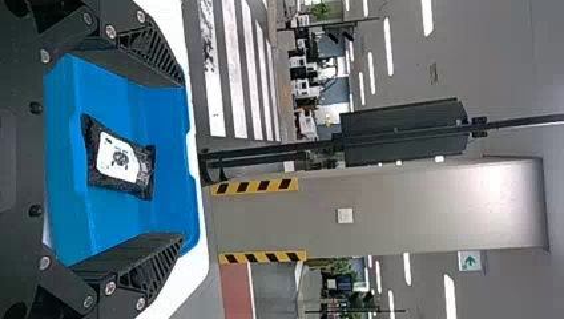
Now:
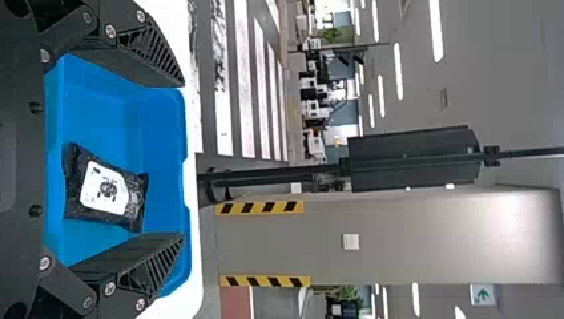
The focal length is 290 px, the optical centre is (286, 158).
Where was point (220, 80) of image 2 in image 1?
[209, 60]
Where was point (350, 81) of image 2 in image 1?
[340, 59]
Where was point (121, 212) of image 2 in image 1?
[134, 180]
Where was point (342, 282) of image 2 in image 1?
[337, 255]
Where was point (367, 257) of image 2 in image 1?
[361, 230]
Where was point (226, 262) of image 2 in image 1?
[224, 241]
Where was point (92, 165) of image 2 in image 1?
[104, 135]
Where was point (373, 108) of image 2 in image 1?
[363, 85]
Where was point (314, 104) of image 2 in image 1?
[304, 83]
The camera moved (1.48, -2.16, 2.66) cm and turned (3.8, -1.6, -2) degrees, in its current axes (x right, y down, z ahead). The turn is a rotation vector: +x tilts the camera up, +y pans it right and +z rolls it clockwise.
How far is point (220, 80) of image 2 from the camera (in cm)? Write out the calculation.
Match in image 1: (209, 60)
Lens distortion: small
Corrected for the turn = (209, 60) rotated by (-3.8, 1.6, 2) degrees = (222, 79)
Shift in x = 222 - 220 = 2 px, too small to triangulate
Estimated depth: about 290.0 cm
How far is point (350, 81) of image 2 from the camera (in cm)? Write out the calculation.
Match in image 1: (340, 59)
Lens distortion: small
Corrected for the turn = (340, 59) rotated by (-3.8, 1.6, 2) degrees = (350, 82)
Shift in y = 82 - 81 = 1 px, too small to triangulate
Estimated depth: about 860.2 cm
